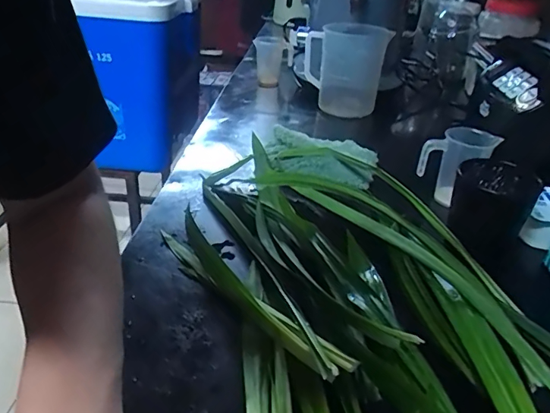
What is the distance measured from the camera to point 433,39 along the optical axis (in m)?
1.078

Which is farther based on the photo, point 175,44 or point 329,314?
point 175,44

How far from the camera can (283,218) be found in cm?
48.8

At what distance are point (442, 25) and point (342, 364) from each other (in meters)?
0.961

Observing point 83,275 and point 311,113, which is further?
point 311,113

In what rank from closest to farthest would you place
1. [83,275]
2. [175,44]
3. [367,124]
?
[83,275] → [367,124] → [175,44]

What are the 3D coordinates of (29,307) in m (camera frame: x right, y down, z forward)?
(-0.170, 0.070, 0.320)

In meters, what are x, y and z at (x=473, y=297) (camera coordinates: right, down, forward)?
(0.158, 0.072, 0.367)

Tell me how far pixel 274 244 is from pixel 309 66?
462 millimetres

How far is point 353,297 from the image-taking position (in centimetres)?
39.8

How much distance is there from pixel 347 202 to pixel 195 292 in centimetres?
19.7

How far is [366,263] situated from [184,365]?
0.198 meters

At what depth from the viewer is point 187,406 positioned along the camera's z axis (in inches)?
12.29

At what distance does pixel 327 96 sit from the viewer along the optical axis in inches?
31.13

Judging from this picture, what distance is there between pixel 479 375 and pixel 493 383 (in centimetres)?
1.1

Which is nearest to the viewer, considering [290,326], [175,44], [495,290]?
[290,326]

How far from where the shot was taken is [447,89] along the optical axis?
0.973m

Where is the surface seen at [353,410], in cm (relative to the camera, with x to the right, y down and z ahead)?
(5.1, 13.2, 30.0)

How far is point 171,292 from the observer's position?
0.404 m

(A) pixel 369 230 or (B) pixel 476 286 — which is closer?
(B) pixel 476 286

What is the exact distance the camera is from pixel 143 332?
364 millimetres

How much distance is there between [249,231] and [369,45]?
1.641ft

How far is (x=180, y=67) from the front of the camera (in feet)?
4.711
